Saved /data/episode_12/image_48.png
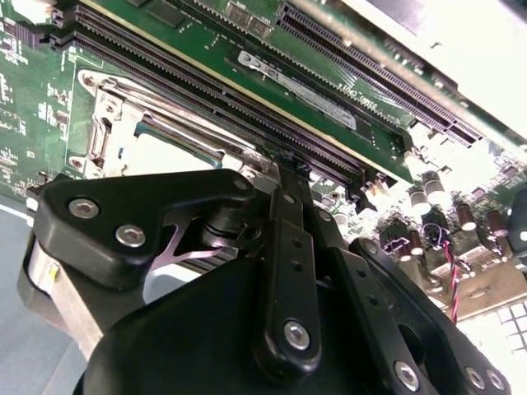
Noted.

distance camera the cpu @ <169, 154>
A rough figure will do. ~155 mm
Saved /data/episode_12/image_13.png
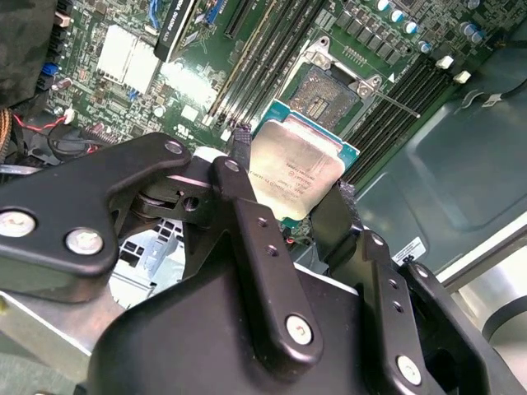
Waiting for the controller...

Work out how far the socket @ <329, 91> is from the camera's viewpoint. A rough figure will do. ~282 mm
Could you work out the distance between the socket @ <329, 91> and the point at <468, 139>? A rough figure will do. ~115 mm
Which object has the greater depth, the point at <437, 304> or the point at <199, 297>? the point at <437, 304>
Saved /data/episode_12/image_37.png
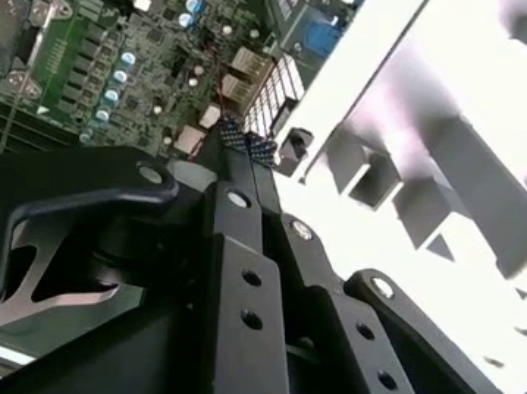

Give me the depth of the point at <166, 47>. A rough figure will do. ~340 mm
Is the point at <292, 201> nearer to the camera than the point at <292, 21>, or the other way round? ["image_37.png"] the point at <292, 21>
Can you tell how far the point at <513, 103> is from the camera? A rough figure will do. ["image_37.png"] ~394 mm
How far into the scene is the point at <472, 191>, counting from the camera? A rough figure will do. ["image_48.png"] ~153 mm
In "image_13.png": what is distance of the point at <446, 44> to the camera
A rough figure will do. ~257 mm
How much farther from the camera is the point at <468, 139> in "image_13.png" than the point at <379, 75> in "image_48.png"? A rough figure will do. 134 mm
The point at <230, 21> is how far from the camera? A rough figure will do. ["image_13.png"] ~257 mm
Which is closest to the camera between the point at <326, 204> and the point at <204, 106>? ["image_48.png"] the point at <204, 106>
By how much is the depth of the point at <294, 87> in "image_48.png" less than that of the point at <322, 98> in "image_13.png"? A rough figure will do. 174 mm
